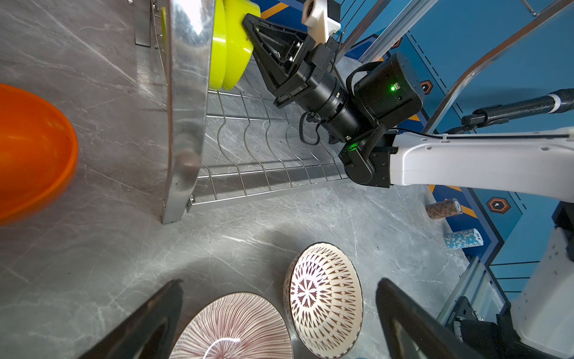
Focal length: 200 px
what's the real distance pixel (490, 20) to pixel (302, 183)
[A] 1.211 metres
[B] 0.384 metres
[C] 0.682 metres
C
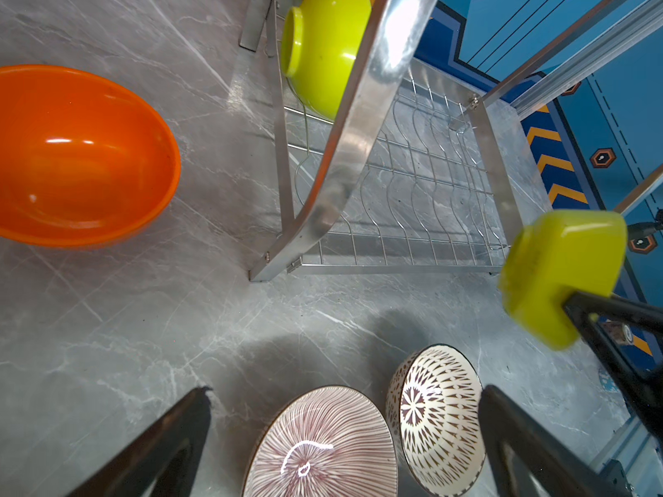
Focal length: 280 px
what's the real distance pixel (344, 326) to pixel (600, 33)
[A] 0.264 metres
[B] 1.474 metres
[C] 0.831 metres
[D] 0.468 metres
C
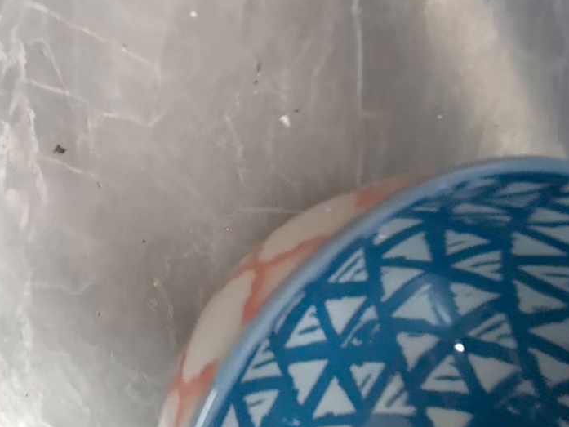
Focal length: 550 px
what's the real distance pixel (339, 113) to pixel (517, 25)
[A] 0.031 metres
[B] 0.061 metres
B
